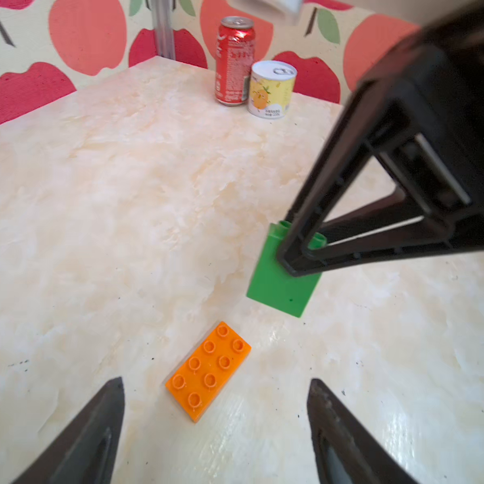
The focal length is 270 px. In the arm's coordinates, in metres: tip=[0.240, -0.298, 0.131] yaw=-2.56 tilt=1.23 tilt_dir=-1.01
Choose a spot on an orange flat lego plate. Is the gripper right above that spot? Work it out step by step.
Orange flat lego plate: at (208, 371)
Where the gripper would land: (207, 448)
Offset right in the picture ≈ 0.000 m
Offset up in the picture ≈ 0.042 m
Picture right, in the arm's axes = (cos(yaw), sin(yaw)) = (cos(-2.56), sin(-2.56)) = (-0.836, -0.549)
Picture up, in the arm's axes = (-sin(yaw), cos(yaw)) = (0.549, -0.836)
Move = offset right × picture right + offset up × picture up = 0.000 × (-0.836, -0.549) + 0.042 × (0.549, -0.836) = (0.023, -0.035) m
New position = tip + move = (0.240, -0.298) + (0.023, -0.035) = (0.263, -0.333) m
Length of the move = √(0.023² + (-0.035)²) = 0.042 m
Lined up (within 0.02 m)? 0.042 ≥ 0.02, so no
